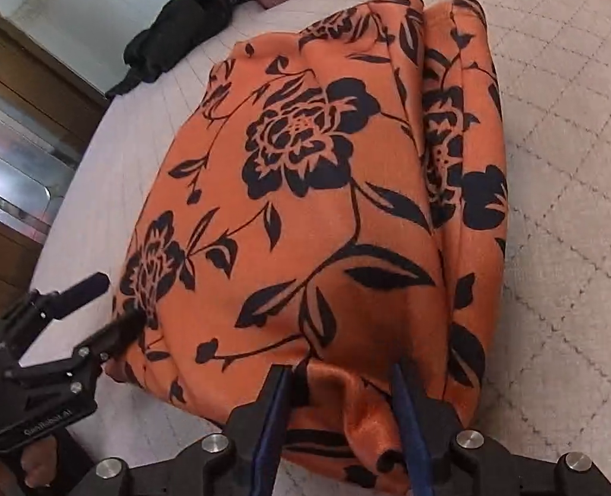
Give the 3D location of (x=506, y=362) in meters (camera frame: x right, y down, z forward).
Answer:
(0.076, 0.043, 0.120)

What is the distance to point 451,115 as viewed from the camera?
0.452 ft

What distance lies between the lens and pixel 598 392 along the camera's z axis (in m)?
0.093

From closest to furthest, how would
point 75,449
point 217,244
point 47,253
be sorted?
point 217,244 → point 75,449 → point 47,253

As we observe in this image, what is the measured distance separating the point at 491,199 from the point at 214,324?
11.7 cm

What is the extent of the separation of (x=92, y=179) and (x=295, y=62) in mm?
556

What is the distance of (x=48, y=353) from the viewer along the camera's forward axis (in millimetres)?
377

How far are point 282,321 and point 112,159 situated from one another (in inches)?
22.76

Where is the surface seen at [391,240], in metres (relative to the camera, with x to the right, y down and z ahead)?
(0.027, -0.002, 0.114)

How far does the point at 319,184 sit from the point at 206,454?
98 mm

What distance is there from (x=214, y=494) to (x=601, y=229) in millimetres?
167

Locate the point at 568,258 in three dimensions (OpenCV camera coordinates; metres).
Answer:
(0.108, 0.002, 0.123)

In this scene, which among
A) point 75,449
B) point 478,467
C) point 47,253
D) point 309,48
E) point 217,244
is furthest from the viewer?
point 47,253

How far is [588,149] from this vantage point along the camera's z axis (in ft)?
0.449

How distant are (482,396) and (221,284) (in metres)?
0.113

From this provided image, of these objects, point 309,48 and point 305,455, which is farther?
point 309,48

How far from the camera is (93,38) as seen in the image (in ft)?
3.232

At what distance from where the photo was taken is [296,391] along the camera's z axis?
11.2 centimetres

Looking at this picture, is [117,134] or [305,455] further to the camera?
[117,134]

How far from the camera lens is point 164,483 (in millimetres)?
64

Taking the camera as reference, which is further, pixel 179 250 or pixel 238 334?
pixel 179 250

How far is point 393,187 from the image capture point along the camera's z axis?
12.1cm

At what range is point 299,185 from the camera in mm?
141
